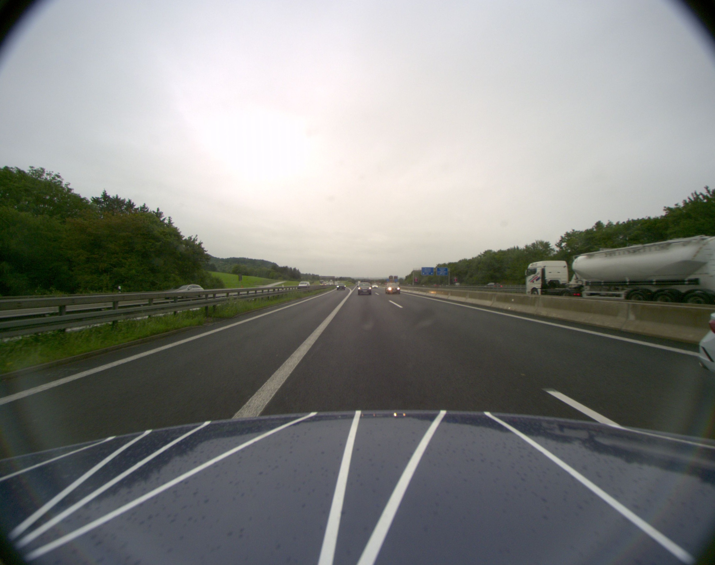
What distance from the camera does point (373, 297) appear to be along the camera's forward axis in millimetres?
26927

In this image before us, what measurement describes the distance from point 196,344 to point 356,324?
540cm

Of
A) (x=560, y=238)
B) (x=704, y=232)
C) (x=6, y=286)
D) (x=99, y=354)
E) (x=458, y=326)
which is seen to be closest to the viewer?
(x=99, y=354)

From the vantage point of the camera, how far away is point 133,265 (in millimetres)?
26411

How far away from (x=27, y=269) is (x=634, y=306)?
4677 cm

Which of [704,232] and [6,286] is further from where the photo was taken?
[704,232]

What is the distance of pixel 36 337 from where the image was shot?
17.8ft

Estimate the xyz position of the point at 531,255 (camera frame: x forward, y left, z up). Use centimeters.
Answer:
(7055, -4858, 848)

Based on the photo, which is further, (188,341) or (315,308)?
(315,308)

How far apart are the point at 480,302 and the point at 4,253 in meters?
44.3

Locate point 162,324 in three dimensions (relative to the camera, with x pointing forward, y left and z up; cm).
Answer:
(876, 686, -138)

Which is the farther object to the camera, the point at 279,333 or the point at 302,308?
the point at 302,308

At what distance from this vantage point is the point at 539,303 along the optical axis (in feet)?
34.6

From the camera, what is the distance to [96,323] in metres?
6.73

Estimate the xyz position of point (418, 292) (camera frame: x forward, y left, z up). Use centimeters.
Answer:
(3242, -762, -97)

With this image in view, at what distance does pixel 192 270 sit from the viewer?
3671cm

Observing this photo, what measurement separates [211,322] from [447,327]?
34.0 feet

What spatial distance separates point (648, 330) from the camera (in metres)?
3.82

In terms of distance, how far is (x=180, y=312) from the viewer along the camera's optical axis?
981cm

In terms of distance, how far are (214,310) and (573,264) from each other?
26.9 m

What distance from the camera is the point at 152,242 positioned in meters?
28.9

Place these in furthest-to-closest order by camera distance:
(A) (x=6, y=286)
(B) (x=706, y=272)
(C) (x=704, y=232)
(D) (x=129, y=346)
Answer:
(C) (x=704, y=232)
(A) (x=6, y=286)
(B) (x=706, y=272)
(D) (x=129, y=346)

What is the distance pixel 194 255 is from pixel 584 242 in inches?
2859
